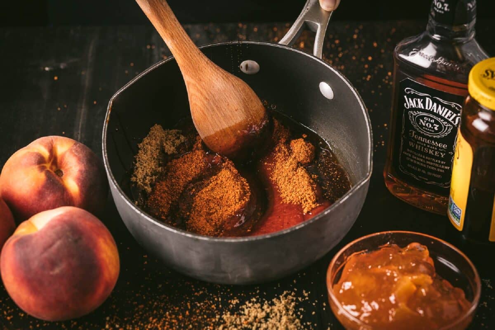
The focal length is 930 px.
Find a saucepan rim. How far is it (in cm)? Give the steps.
Location: (236, 239)
Edge pixels: (103, 163), (371, 144)
Size in the image = √((371 − 103)² + (163 − 144)²) = 269 px
True size ≈ 17.7 cm
Depth = focal length × true size / size in the image = 930 × 17.7 / 269 = 61.2 cm
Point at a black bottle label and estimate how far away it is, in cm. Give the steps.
Location: (426, 133)
Edge pixels: (424, 85), (429, 186)
Size in the image = √((429 − 424)² + (186 − 85)²) = 101 px
True size ≈ 7.5 cm
Depth = focal length × true size / size in the image = 930 × 7.5 / 101 = 69.1 cm
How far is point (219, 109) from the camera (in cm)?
72.0
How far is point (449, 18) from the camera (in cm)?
63.8
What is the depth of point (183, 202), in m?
0.703
